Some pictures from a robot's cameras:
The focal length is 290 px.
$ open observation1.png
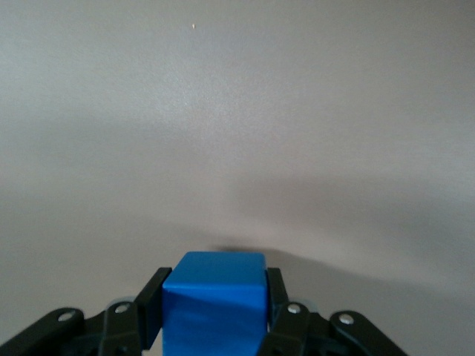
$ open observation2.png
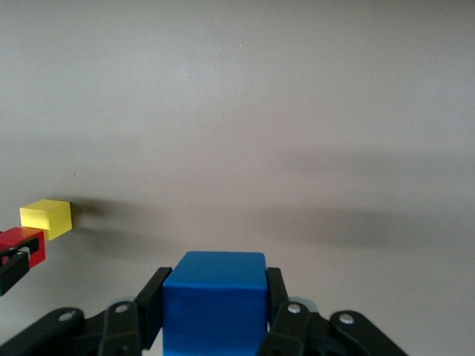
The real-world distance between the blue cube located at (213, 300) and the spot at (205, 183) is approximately 30.8 cm.
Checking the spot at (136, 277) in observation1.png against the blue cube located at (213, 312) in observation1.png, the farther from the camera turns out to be the spot at (136, 277) in observation1.png.
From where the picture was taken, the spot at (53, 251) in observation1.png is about 24.1 cm away.
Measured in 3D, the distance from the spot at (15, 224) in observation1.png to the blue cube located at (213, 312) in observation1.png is 21.4 cm.
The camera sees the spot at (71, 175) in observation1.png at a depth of 22.9 cm.
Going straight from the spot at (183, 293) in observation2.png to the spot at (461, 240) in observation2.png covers 43.0 cm.
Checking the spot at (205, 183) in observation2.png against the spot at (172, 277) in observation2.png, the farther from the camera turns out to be the spot at (205, 183) in observation2.png.
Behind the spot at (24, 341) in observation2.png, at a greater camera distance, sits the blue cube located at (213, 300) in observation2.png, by 4.2 cm.
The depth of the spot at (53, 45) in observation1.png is 22.0 cm.
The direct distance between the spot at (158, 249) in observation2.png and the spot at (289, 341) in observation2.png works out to 41.8 cm.
